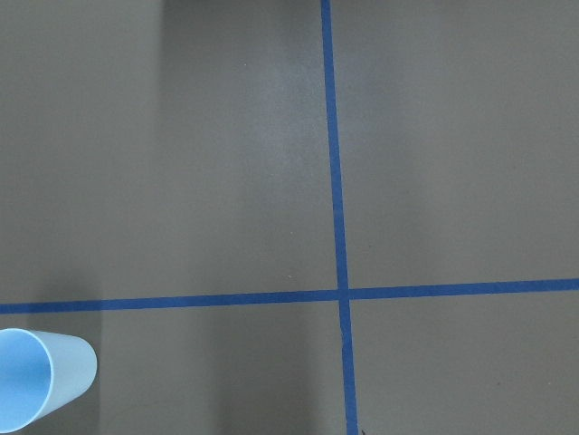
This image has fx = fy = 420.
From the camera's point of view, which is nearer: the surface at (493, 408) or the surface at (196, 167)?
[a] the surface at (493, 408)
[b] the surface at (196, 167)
a
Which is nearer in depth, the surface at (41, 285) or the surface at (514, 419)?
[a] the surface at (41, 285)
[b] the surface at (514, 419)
b
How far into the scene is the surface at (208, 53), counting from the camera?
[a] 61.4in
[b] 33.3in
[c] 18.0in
c
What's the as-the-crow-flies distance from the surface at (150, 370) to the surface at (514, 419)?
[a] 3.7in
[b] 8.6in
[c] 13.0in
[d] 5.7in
c
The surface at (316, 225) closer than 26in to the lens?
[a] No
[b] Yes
b
